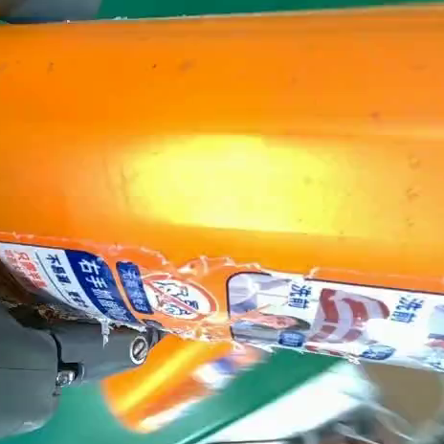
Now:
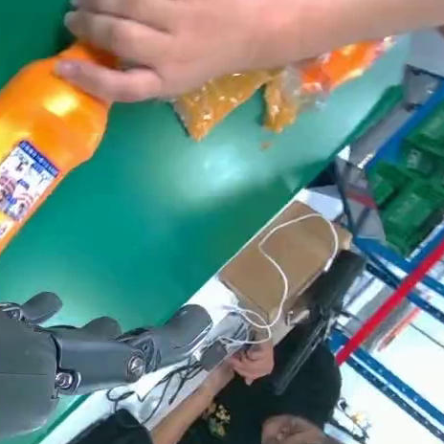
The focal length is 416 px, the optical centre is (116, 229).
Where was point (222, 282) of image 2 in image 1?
[359, 366]
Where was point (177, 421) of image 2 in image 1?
out of view
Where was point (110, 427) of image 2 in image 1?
out of view
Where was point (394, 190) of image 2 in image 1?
out of view
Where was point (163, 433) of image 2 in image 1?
out of view
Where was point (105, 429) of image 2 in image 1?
out of view
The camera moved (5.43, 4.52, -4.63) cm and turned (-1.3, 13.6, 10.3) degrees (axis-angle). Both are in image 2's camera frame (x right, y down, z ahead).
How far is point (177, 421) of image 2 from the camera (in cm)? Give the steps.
Match in image 1: out of view, so can't triangulate
Estimated depth ≈ 101.1 cm
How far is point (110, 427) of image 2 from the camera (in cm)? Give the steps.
Match in image 1: out of view, so can't triangulate
Estimated depth ≈ 92.2 cm
